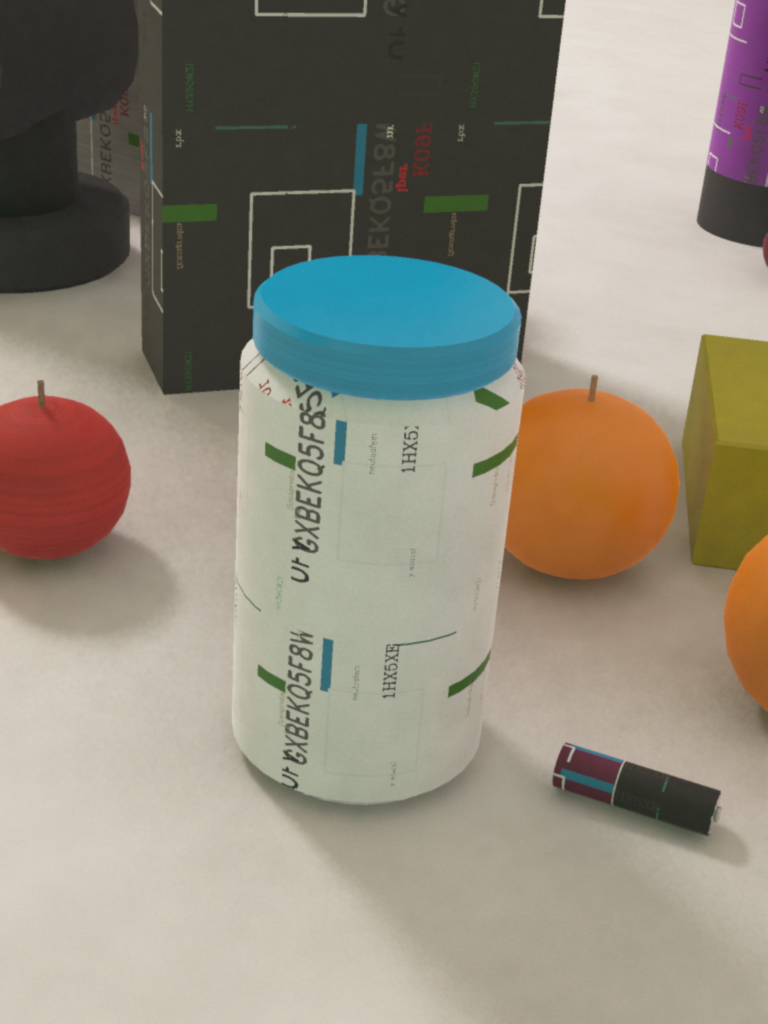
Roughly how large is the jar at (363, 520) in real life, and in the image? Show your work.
Physical size ≈ 16.3 cm
Edges: (328, 800), (397, 257)
Size in the image = √((397 − 328)² + (800 − 257)²) = 547 px
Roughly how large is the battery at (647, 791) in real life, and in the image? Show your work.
Physical size ≈ 5.1 cm
Edges: (556, 763), (719, 814)
Size in the image = √((719 − 556)² + (814 − 763)²) = 171 px
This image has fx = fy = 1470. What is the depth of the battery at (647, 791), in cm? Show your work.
Depth = focal length × physical size ÷ size in the image = 1470 × 5.1 ÷ 171 = 43.8 cm
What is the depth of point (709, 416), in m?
0.595
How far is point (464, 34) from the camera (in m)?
0.662
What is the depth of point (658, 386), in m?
0.750
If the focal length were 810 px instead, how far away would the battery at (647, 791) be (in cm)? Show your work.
Depth = focal length × physical size ÷ size in the image = 810 × 5.1 ÷ 171 = 24.2 cm
